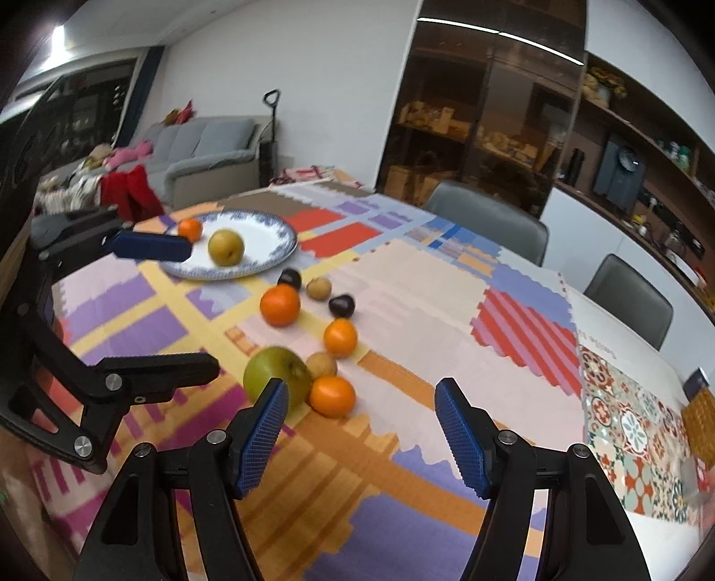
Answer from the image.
Q: Sweeping upward from the bottom border of the picture, would the yellow-green fruit at 227,249 be reached before the green apple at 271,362? Format: JSON
A: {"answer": "no"}
Q: Swinging the camera right or left: which one points it more at the yellow-green fruit at 227,249? Format: JSON
A: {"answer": "left"}
Q: If an ultrasonic sensor beside the lens pinged both, which echo would return last: the orange at 331,398 or the yellow-green fruit at 227,249? Format: JSON
A: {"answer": "the yellow-green fruit"}
